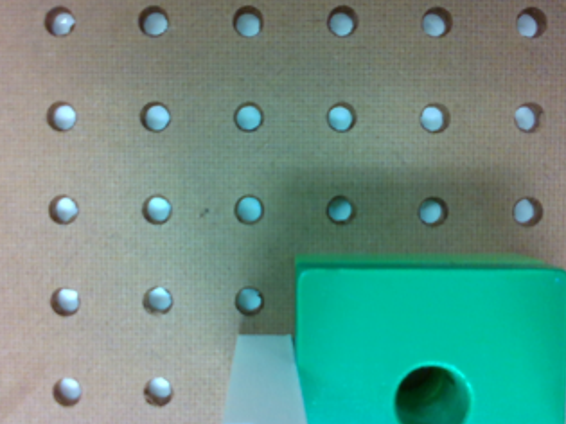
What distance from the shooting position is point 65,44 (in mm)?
149

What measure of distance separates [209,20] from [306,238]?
0.064 metres

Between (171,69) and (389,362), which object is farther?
(171,69)

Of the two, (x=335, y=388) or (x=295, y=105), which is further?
(x=295, y=105)

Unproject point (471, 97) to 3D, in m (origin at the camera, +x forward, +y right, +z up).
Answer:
(0.149, 0.051, 0.031)

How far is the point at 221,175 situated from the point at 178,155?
0.51 inches

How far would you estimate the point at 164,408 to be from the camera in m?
0.155

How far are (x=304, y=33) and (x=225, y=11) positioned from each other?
0.072 feet

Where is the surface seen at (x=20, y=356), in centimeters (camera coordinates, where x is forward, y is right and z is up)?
(15.4, -7.3, -4.0)

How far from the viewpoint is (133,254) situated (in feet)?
0.499

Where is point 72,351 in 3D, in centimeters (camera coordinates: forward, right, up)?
(15.4, -5.8, -3.8)

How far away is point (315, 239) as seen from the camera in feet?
0.497

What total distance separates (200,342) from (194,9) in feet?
0.297

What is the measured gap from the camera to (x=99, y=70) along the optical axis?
14.9 centimetres

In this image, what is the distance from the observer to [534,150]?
0.492 feet

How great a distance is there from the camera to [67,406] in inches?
6.10

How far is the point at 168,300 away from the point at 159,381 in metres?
0.023

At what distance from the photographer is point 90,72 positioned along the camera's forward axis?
149 millimetres

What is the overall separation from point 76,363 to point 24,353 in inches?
0.58

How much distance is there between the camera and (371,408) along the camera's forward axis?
0.120 meters
